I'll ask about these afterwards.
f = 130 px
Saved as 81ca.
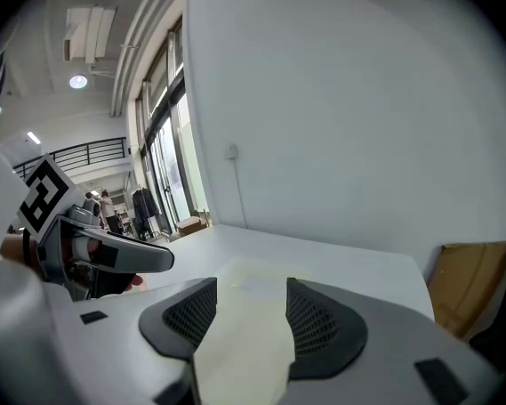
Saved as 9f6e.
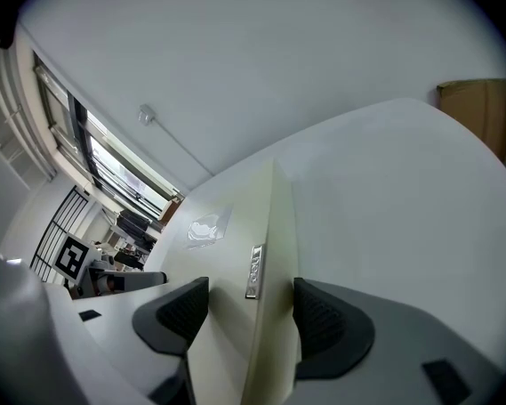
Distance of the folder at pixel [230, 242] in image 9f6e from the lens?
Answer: Approximately 113 mm
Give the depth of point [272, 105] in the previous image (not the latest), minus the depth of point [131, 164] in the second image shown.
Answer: -791 mm
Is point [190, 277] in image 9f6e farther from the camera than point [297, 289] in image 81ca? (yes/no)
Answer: Yes
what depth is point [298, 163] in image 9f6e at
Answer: Approximately 269 mm
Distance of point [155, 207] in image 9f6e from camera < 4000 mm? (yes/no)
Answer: Yes
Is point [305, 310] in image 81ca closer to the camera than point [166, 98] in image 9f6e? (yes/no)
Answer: Yes
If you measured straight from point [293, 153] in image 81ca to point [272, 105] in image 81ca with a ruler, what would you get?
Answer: Approximately 274 mm
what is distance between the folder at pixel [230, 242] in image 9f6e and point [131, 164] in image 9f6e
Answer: Approximately 2133 mm
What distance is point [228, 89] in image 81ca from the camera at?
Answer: Approximately 722 mm
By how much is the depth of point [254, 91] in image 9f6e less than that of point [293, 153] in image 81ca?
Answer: 219 mm
